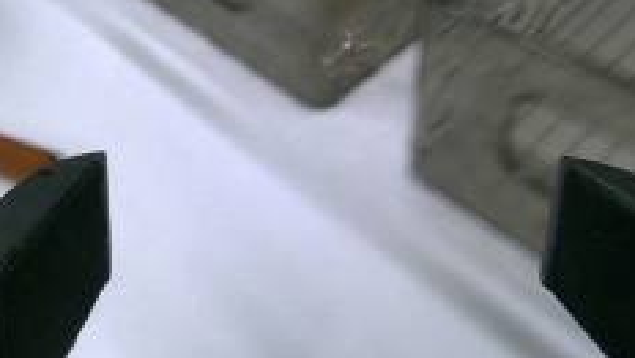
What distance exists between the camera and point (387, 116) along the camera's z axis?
0.229 metres

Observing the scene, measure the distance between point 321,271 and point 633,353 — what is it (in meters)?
0.113

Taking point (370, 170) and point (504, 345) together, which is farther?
point (370, 170)

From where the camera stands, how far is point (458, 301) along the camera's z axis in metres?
0.183

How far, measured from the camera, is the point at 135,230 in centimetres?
20.2

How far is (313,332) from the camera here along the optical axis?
0.179m

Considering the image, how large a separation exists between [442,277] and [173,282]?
8.4 centimetres

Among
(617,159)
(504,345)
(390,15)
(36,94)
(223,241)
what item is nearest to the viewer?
(617,159)

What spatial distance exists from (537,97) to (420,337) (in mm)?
75

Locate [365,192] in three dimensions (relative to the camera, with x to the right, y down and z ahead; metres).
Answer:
(0.016, 0.004, 0.208)

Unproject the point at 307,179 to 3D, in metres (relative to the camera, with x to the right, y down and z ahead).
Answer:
(-0.004, 0.000, 0.213)

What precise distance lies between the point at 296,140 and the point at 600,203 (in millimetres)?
145

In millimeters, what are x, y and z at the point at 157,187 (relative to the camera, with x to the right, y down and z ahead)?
(-59, 3, 213)

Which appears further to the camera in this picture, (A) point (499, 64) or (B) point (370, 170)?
(B) point (370, 170)

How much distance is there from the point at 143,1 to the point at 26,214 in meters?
0.234

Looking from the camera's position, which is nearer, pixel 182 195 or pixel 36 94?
pixel 182 195

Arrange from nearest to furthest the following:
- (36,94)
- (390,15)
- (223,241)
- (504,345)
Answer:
(504,345) → (223,241) → (390,15) → (36,94)

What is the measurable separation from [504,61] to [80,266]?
0.110 meters

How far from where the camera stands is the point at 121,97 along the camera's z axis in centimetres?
24.2

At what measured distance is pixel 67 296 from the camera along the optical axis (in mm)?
80

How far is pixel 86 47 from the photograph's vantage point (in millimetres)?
264

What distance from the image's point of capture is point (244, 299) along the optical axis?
0.186 meters

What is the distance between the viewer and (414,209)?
0.203 metres
